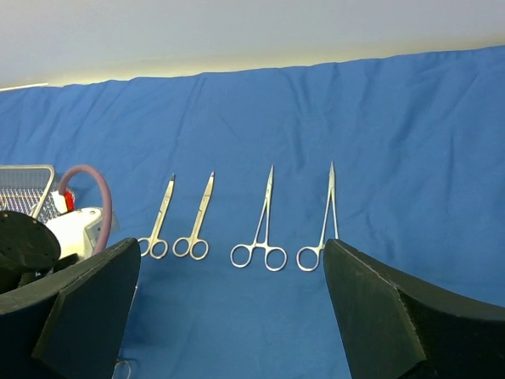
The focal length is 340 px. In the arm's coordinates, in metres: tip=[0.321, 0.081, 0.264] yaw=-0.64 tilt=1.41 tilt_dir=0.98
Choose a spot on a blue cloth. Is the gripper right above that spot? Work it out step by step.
Blue cloth: pixel (409, 127)
Spot straight below the gripper: (291, 332)
Gap right in the picture ≈ 0.187 m
Gap up in the picture ≈ 0.259 m
Picture right, in the arm's axes = (cos(yaw), sin(yaw)) = (cos(-0.64), sin(-0.64)) = (0.802, -0.597)
Picture up, in the arm's axes = (-sin(yaw), cos(yaw)) = (0.597, 0.802)
Move = gap right · picture right + gap up · picture up = 0.187 · (0.802, -0.597) + 0.259 · (0.597, 0.802) = (0.305, 0.096) m
Target = tip + move = (0.321, 0.081) + (0.305, 0.096) = (0.626, 0.177) m
Distance to move = √(0.305² + 0.096²) = 0.320 m
Lined up (within 0.02 m)? 0.320 ≥ 0.02, so no
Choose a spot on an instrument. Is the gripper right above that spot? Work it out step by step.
Instrument: pixel (249, 246)
Spot straight below the gripper: (291, 332)
Gap right in the picture ≈ -0.045 m
Gap up in the picture ≈ 0.106 m
Picture right, in the arm's axes = (cos(yaw), sin(yaw)) = (cos(-0.64), sin(-0.64)) = (0.802, -0.597)
Picture up, in the arm's axes = (-sin(yaw), cos(yaw)) = (0.597, 0.802)
Move = gap right · picture right + gap up · picture up = -0.045 · (0.802, -0.597) + 0.106 · (0.597, 0.802) = (0.027, 0.112) m
Target = tip + move = (0.321, 0.081) + (0.027, 0.112) = (0.348, 0.193) m
Distance to move = √(0.027² + 0.112²) = 0.115 m
Lined up (within 0.02 m)? 0.115 ≥ 0.02, so no
